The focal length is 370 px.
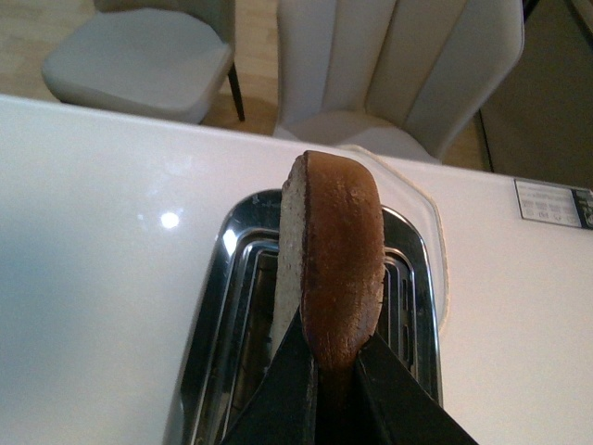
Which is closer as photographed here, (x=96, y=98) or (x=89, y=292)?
(x=89, y=292)

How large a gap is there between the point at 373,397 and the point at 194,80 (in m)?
1.072

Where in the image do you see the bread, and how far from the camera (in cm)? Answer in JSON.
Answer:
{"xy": [337, 249], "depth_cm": 8.2}

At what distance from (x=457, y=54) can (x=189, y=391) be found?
2.828ft

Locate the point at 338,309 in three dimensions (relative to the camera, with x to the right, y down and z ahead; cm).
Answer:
(0.9, 1.7, 7.8)

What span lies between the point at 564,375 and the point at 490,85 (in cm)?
60.5

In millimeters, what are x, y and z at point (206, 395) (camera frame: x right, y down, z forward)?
(-51, 95, 206)

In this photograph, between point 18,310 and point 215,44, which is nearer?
point 18,310

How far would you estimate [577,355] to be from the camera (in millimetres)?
440

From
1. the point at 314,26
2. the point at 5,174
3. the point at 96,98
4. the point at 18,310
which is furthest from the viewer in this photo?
the point at 96,98

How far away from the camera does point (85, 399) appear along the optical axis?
36.6 centimetres

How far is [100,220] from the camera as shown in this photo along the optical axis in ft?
1.529

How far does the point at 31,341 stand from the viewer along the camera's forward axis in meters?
0.387

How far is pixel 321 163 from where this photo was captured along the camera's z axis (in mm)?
97

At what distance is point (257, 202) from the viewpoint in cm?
27.1

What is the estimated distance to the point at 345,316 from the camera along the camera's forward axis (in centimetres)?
7.8

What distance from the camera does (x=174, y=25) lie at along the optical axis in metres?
1.110

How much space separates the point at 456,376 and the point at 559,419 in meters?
0.117
